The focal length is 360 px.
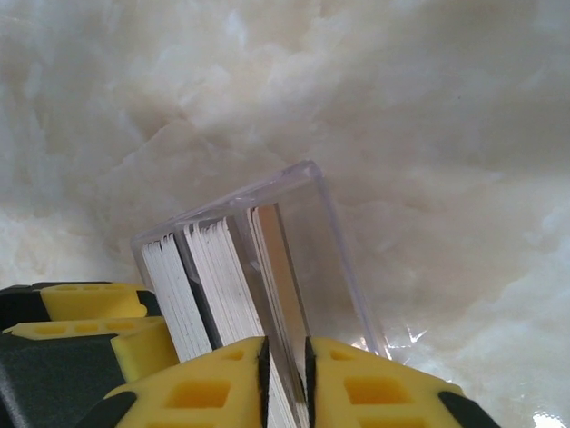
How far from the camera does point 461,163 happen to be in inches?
5.42

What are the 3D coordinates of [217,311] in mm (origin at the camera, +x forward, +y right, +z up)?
(133, -25, -36)

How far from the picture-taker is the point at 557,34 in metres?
0.120

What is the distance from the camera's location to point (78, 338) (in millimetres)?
124

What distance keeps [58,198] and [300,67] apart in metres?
0.191

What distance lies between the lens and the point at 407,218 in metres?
0.149

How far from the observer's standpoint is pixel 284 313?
0.450ft

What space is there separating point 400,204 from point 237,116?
0.088 meters

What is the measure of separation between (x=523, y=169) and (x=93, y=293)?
0.206 m

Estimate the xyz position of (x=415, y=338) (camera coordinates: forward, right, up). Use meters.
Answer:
(0.155, 0.057, -0.055)

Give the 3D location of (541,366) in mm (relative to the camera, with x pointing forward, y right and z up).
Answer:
(136, 100, -59)

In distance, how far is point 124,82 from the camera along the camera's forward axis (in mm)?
203

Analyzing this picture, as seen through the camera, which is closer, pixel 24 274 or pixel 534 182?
pixel 534 182

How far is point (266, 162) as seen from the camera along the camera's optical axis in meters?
0.173

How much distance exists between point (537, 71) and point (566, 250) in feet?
0.212

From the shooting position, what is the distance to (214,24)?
17.4 centimetres

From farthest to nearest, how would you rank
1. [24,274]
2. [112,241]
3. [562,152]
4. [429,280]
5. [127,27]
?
[24,274] → [112,241] → [127,27] → [429,280] → [562,152]

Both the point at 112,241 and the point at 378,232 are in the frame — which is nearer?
the point at 378,232

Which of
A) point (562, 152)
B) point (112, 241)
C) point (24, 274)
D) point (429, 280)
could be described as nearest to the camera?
point (562, 152)

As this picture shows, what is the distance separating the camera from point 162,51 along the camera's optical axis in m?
0.189

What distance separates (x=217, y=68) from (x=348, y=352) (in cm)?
14.9

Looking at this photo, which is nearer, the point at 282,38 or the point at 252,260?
the point at 252,260

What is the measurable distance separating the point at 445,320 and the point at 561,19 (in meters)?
0.116
